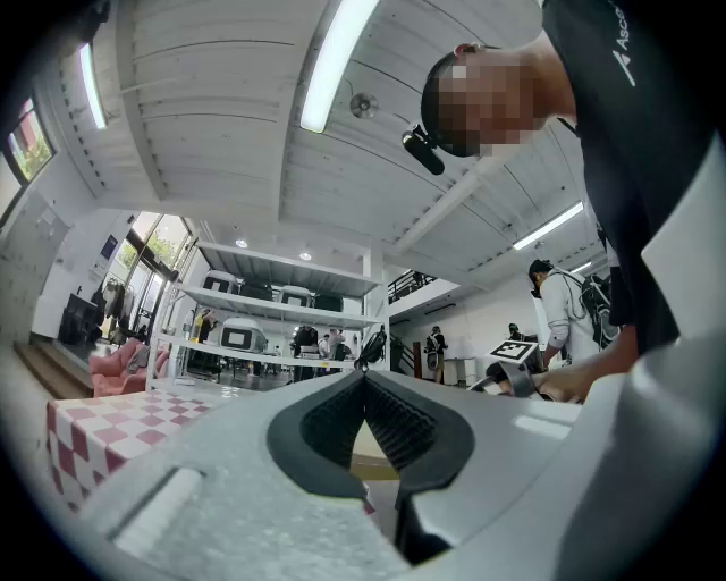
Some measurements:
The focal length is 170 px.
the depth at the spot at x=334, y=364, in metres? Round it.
1.2 m
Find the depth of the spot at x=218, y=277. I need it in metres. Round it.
1.2 m
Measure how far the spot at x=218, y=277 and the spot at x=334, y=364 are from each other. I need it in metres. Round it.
1.2 m
